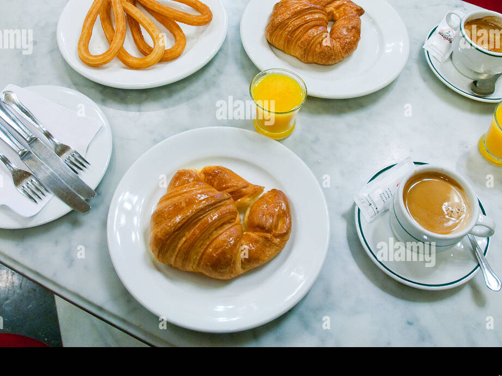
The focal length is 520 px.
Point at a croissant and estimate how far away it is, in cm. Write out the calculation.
Position in the image: (217, 223)
Edges: (151, 223), (291, 224)
Size in pixels = sqrt((291 - 151)**2 + (224 - 223)**2) = 140 px
True size ~ 14.1 cm
Depth = focal length * true size / size in pixels = 520 * 14.1 / 140 = 52.4 cm
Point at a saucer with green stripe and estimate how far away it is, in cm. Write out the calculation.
Position in the image: (419, 256)
Edges: (354, 224), (472, 276)
Size in pixels = sqrt((472 - 354)**2 + (276 - 224)**2) = 129 px
True size ~ 13.6 cm
Depth = focal length * true size / size in pixels = 520 * 13.6 / 129 = 54.8 cm
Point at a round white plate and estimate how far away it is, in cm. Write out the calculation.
Position in the image: (200, 289)
Edges: (109, 240), (328, 225)
Size in pixels = sqrt((328 - 109)**2 + (240 - 225)**2) = 220 px
True size ~ 22.8 cm
Depth = focal length * true size / size in pixels = 520 * 22.8 / 220 = 53.9 cm
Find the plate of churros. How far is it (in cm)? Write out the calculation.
Position in the image: (141, 28)
Edges: (58, 39), (226, 16)
Size in pixels = sqrt((226 - 58)**2 + (39 - 16)**2) = 170 px
True size ~ 23.3 cm
Depth = focal length * true size / size in pixels = 520 * 23.3 / 170 = 71.3 cm
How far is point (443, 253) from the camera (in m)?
0.548
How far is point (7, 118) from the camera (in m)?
0.611
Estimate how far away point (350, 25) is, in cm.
68.6
